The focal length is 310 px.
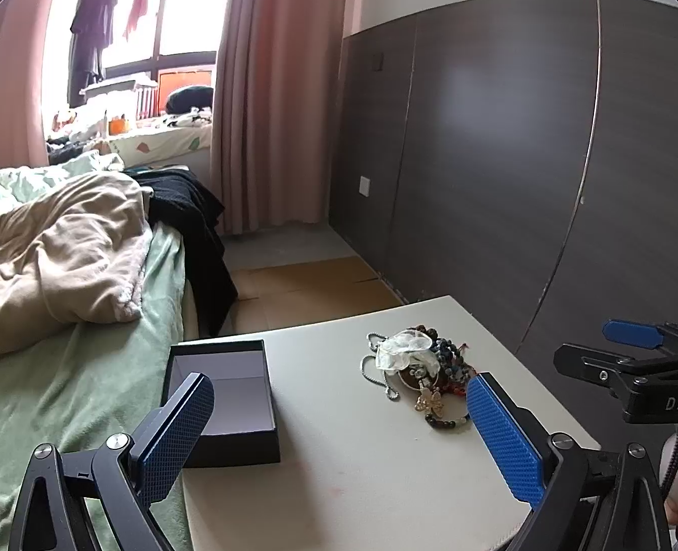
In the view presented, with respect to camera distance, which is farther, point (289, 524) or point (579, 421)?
point (579, 421)

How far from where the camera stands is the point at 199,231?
0.834m

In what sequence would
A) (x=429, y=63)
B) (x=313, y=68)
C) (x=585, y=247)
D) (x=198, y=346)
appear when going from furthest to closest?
1. (x=313, y=68)
2. (x=429, y=63)
3. (x=585, y=247)
4. (x=198, y=346)

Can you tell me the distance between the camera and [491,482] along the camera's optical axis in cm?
23.0

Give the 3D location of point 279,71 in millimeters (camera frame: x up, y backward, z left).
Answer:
(1024, -1286, 293)

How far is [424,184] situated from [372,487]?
3.301 ft

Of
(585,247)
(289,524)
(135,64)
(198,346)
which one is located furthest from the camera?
(135,64)

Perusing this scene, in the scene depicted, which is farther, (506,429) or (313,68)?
(313,68)

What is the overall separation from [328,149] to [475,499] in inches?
66.29

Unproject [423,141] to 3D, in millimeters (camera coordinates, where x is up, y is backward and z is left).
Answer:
(481, -1005, -302)

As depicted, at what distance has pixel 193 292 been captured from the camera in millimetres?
881

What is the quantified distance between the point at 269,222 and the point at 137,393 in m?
1.513

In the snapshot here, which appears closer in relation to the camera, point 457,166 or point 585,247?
point 585,247

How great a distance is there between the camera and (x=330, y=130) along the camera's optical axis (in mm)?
1568

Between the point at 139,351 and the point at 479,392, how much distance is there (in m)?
0.405

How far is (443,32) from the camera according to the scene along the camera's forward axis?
0.771m

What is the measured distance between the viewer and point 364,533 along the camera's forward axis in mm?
191

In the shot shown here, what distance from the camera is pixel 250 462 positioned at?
236 millimetres

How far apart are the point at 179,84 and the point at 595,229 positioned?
2.531 meters

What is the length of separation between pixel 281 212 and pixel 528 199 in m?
1.329

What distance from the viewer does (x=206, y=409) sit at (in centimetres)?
9.5

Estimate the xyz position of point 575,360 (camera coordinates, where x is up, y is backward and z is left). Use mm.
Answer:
(-45, -129, -130)

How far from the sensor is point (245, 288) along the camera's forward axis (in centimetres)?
127.6
